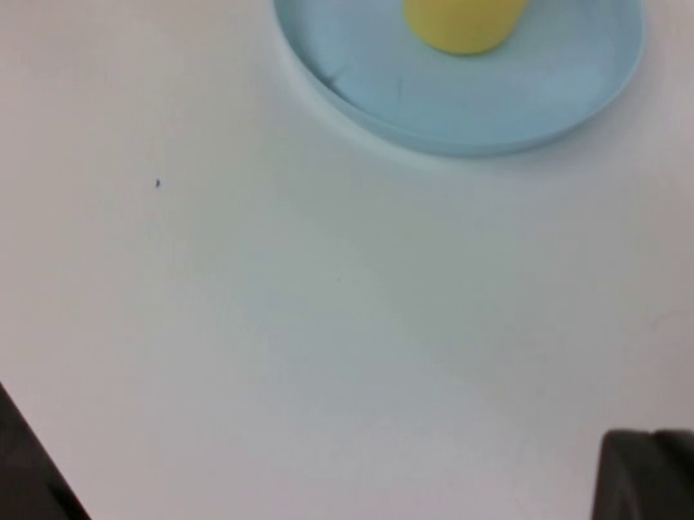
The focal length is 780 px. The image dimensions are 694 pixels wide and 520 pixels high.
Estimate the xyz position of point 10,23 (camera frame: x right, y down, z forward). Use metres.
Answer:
(-0.161, -0.114, 0.377)

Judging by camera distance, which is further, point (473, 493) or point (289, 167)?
point (289, 167)

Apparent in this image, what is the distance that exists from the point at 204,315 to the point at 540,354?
13.6 centimetres

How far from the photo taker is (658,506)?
9.0cm

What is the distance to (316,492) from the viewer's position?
0.28 metres

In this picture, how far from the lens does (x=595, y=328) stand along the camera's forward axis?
12.59 inches

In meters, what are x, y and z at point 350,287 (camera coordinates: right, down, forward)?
(0.002, 0.012, 0.323)

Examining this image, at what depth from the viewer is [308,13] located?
1.268ft

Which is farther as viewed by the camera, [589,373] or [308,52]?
[308,52]

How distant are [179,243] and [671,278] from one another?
0.21 m

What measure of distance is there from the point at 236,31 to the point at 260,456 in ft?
0.68

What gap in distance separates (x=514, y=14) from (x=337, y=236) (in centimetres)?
13.7

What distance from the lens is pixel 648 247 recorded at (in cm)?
33.8

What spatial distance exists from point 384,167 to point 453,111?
0.149 feet

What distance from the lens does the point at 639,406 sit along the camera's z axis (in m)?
0.31

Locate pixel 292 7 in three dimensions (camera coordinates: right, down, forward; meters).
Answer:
(-0.027, -0.125, 0.387)

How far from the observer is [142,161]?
345 millimetres

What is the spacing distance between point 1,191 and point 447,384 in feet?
0.67

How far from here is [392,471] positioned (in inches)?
11.37

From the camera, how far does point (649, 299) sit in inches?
12.87
